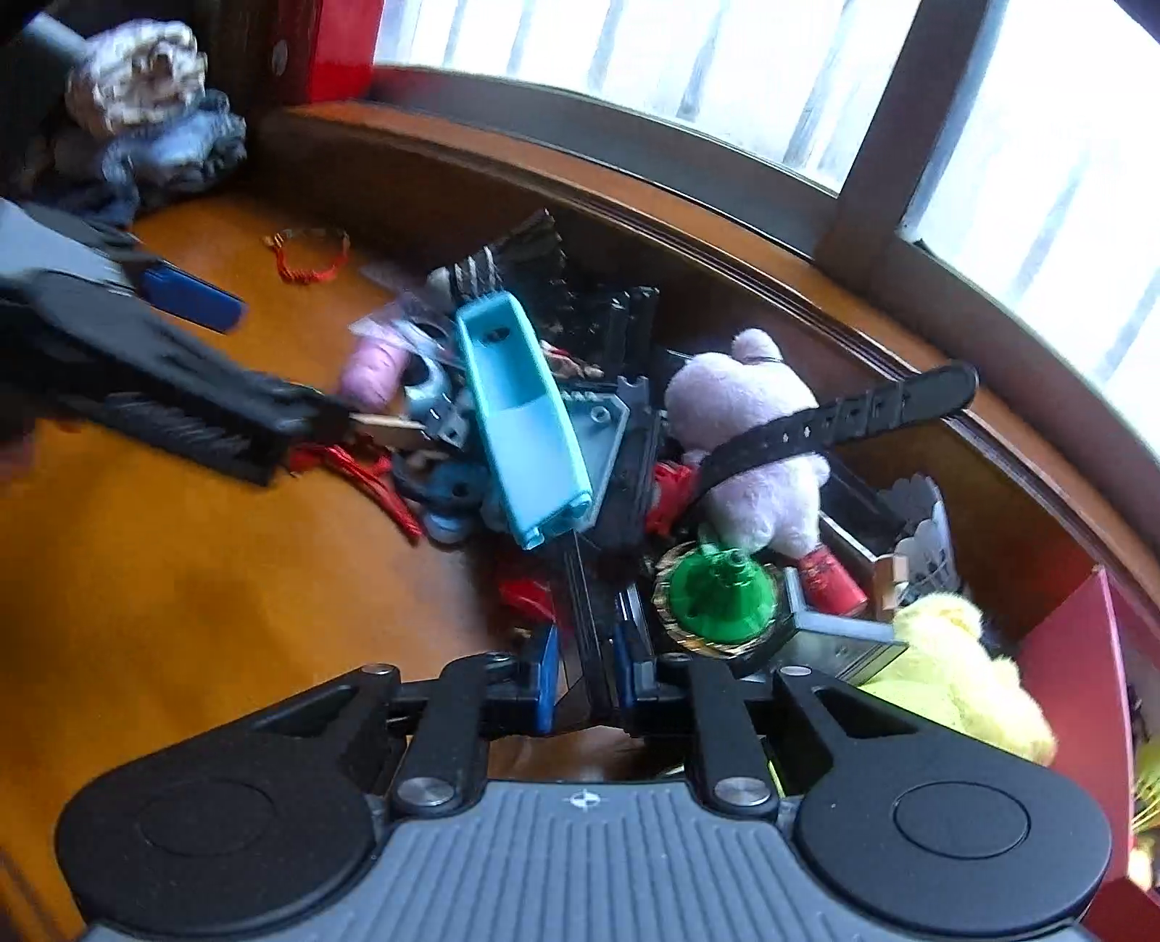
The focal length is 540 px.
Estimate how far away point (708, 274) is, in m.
0.26
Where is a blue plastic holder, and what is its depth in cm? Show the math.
Location: (525, 430)
Edge pixels: (480, 431), (563, 405)
Size in the image = √((563 - 480)² + (431 - 405)²) = 87 px
Actual size ≈ 3.3 cm
Depth = focal length · actual size / size in the image = 540 · 3.3 / 87 = 20.5 cm
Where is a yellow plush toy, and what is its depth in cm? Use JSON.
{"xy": [944, 678], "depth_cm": 15.4}
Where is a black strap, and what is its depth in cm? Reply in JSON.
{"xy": [944, 390], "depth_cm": 9.8}
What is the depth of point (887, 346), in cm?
24.4
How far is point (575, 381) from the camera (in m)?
0.25
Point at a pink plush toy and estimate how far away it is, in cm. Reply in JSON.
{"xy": [718, 393], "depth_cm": 21.8}
